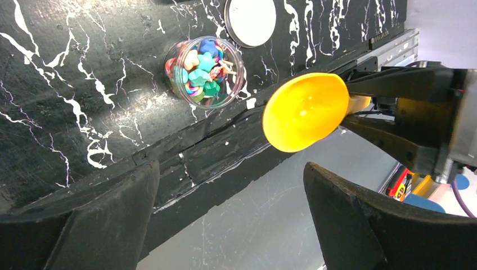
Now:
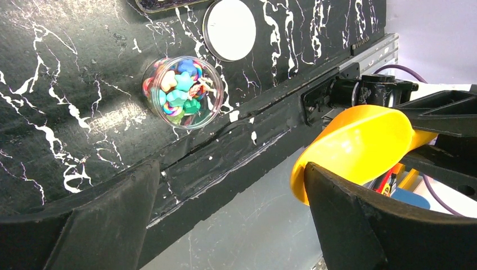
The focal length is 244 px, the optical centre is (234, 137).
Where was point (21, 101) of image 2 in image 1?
[52, 74]
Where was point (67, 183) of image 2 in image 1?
[90, 157]
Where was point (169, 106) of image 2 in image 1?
[190, 85]
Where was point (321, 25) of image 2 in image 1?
[340, 16]
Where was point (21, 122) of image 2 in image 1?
[51, 95]
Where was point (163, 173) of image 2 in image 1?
[180, 155]
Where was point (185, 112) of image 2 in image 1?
[205, 94]
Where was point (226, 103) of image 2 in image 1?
[244, 89]
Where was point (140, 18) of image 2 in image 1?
[166, 0]
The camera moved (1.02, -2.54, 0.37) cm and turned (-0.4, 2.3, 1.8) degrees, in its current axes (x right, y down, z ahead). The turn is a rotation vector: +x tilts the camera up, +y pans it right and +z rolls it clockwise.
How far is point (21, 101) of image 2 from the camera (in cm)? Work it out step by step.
In image 1: (52, 74)
Lens distortion: small
Without the rotation = (52, 74) rotated by (0.4, -2.3, -1.8) degrees = (34, 76)
Shift in y = 76 − 101 = -25 px
Pixels from centre = 76 − 137 = -61 px
Depth = (focal length × move down − pixels from centre × move ahead) ÷ shift = (244 × (-2.54) − (-61) × 0.37) ÷ (-25) = (-619.76 − (-22.57)) ÷ (-25) = -597.19 ÷ (-25) = 23.9 cm
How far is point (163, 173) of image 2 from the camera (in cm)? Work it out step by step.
In image 1: (180, 155)
Lens distortion: small
Without the rotation = (180, 155) rotated by (0.4, -2.3, -1.8) degrees = (170, 155)
Shift in y = 155 − 173 = -18 px
Pixels from centre = 155 − 137 = 18 px
Depth = (focal length × move down − pixels from centre × move ahead) ÷ shift = (244 × (-2.54) − 18 × 0.37) ÷ (-18) = (-619.76 − 6.66) ÷ (-18) = -626.42 ÷ (-18) = 34.8 cm
